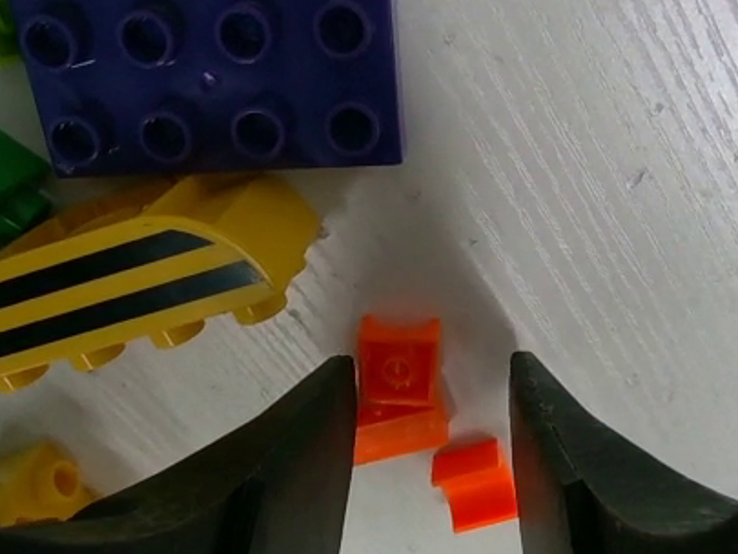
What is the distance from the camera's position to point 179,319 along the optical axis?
0.395 ft

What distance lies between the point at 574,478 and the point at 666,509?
14 millimetres

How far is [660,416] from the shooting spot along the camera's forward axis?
0.499 ft

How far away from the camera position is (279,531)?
0.09m

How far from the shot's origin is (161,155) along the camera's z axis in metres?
0.13

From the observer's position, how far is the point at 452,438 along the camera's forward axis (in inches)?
6.35

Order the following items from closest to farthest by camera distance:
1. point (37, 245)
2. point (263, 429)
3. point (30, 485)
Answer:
point (263, 429), point (37, 245), point (30, 485)

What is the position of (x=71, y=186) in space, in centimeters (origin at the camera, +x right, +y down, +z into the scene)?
(-5.7, -1.7, 14.6)

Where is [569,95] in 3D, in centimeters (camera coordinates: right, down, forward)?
(3.6, -3.3, 12.7)

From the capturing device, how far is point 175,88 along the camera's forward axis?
0.13m

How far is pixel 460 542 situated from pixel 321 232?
85mm

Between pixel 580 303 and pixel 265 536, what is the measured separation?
8.7 centimetres

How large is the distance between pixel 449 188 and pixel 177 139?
0.05 meters

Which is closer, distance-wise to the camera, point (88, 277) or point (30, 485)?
point (88, 277)

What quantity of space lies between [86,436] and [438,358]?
0.280 feet

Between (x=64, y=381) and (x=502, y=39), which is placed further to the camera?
(x=64, y=381)

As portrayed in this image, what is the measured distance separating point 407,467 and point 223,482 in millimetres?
87

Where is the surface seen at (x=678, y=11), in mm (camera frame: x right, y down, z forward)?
(53, -46, 118)

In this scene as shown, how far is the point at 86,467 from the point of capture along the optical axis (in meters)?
0.18

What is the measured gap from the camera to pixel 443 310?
0.486 feet

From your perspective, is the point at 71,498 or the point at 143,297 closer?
the point at 143,297

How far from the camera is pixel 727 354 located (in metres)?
0.14

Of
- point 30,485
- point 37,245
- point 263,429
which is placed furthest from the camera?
point 30,485
